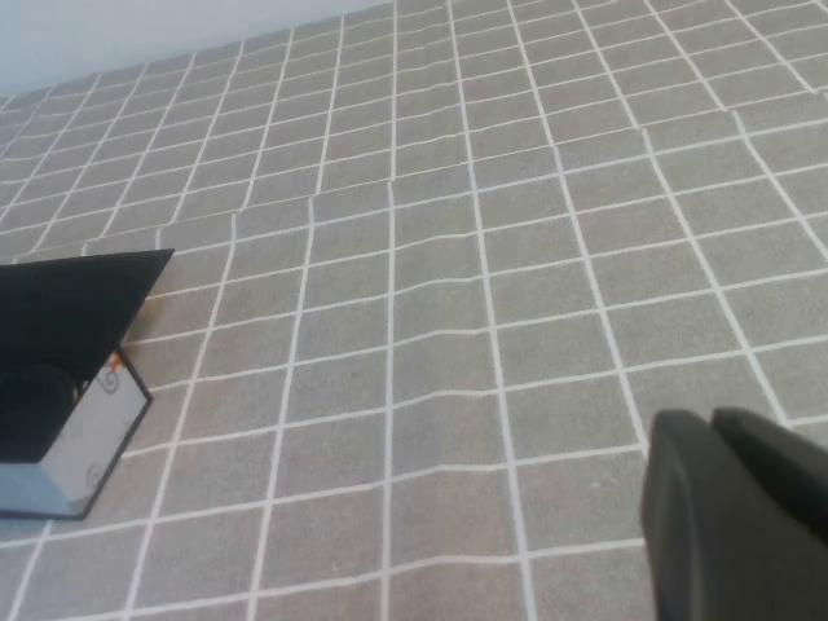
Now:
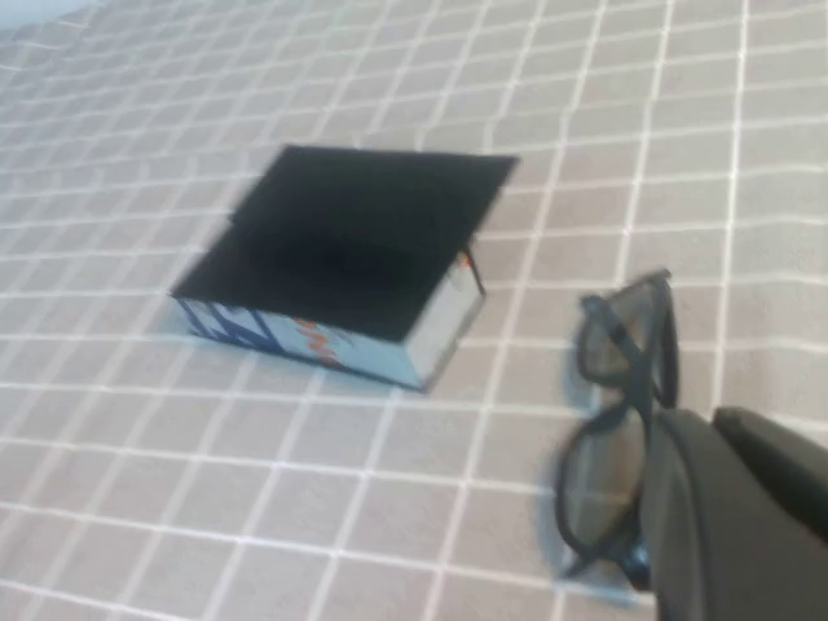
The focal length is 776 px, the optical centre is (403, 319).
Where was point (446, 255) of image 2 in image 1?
[97, 359]
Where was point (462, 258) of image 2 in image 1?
[115, 360]
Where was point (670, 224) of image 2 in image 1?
[338, 301]
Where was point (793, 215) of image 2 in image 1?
[445, 278]
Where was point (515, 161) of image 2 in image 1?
[171, 253]
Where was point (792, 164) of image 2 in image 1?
[440, 236]
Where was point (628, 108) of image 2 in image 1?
[295, 204]
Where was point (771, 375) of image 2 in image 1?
[437, 426]
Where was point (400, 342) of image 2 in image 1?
[39, 463]
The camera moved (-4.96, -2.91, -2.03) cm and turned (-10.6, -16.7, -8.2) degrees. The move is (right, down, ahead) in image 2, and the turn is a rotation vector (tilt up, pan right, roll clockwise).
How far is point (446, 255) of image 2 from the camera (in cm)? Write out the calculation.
Same point in image 1: (97, 359)
Lens distortion: small
Corrected for the turn = (97, 359) rotated by (10.6, 16.7, 8.2) degrees = (343, 190)
Disparity in x = 343 - 446 = -103 px
Pixels from centre = 343 - 403 = -60 px
Depth = (focal length × move right - pixels from centre × move ahead) / disparity = (776 × (-4.96) - (-60) × (-2.03)) / (-103) = (-3848.96 - 121.8) / (-103) = -3970.76 / (-103) = 38.6 cm
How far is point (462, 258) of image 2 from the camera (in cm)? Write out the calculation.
Same point in image 1: (115, 360)
Lens distortion: small
Corrected for the turn = (115, 360) rotated by (10.6, 16.7, 8.2) degrees = (359, 193)
Disparity in x = 359 - 462 = -103 px
Pixels from centre = 359 - 403 = -44 px
Depth = (focal length × move right - pixels from centre × move ahead) / disparity = (776 × (-4.96) - (-44) × (-2.03)) / (-103) = (-3848.96 - 89.32) / (-103) = -3938.28 / (-103) = 38.2 cm
